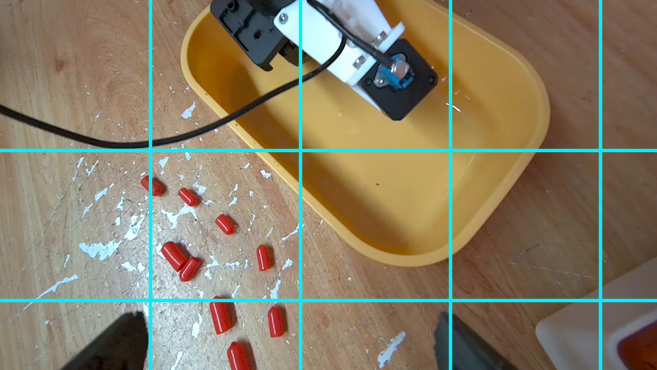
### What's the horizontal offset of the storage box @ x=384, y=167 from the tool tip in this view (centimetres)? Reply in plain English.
Seen from the wrist camera, the storage box @ x=384, y=167 is offset from the fingertips by 7.3 cm right.

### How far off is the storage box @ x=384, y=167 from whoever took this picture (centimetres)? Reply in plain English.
The storage box @ x=384, y=167 sits 24.8 cm from the camera.

